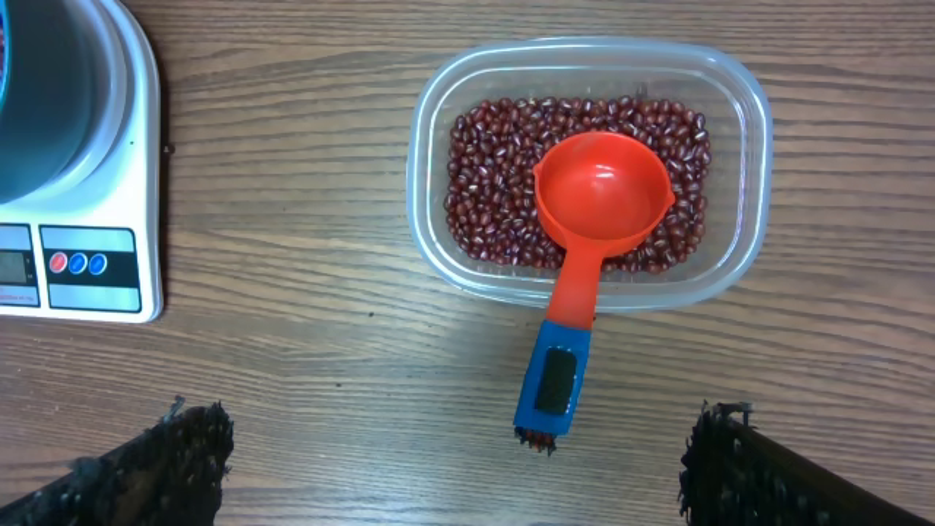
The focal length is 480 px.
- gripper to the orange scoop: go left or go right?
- right
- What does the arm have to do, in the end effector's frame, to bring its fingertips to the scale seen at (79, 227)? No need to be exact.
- left: 25 cm, down: 3 cm, forward: 21 cm
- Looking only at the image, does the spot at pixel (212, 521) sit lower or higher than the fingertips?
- lower
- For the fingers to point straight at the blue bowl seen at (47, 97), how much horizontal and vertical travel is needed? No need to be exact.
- left: 21 cm, up: 5 cm
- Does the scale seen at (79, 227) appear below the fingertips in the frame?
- no
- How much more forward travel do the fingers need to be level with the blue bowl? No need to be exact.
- roughly 17 cm
